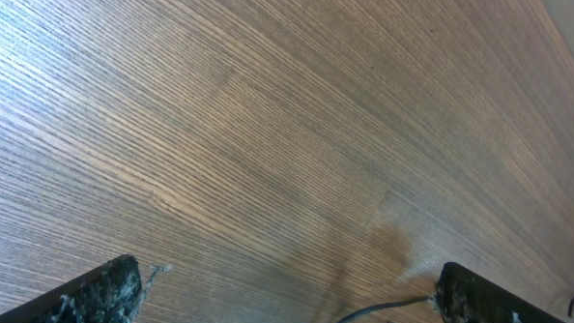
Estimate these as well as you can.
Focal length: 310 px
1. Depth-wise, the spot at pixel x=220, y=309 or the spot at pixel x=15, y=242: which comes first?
The spot at pixel x=15, y=242
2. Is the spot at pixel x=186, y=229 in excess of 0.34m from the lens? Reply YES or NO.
NO
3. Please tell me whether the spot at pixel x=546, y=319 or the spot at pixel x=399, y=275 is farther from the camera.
The spot at pixel x=399, y=275
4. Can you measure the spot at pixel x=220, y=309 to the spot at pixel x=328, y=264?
0.090m
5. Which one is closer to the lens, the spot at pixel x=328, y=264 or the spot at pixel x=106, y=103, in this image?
The spot at pixel x=106, y=103
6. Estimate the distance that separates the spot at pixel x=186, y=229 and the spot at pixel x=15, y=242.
0.087m
